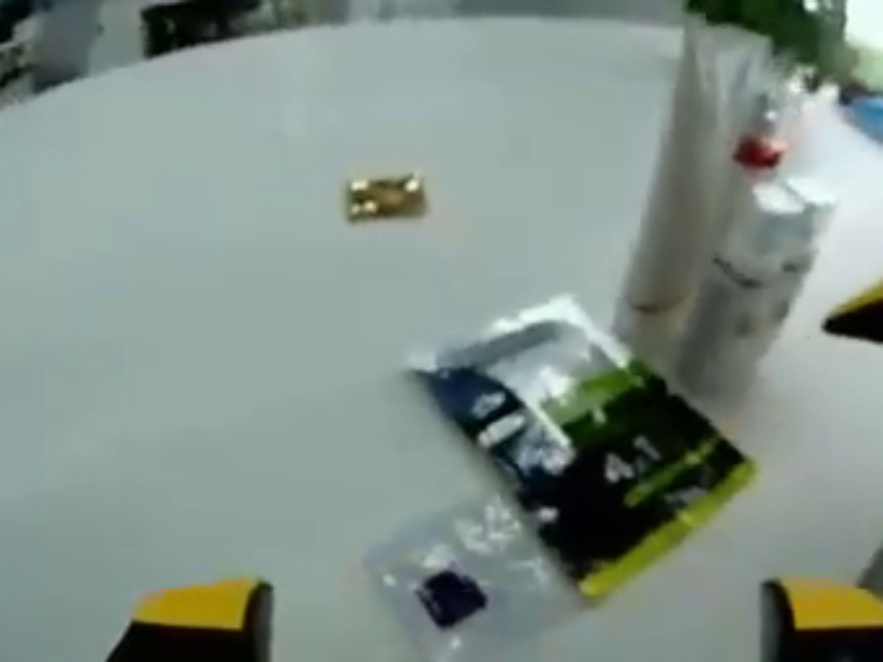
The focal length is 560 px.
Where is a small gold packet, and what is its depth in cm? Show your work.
Pixel: (373, 196)
Opposite edges: (346, 201), (426, 193)
Apparent span = √((426 - 346)² + (201 - 193)²) = 80 px
True span ≈ 6.6 cm
Depth = focal length × true span / apparent span = 560 × 6.6 / 80 = 46.2 cm
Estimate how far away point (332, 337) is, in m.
0.31
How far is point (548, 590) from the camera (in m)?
0.21
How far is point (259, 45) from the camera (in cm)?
82.6
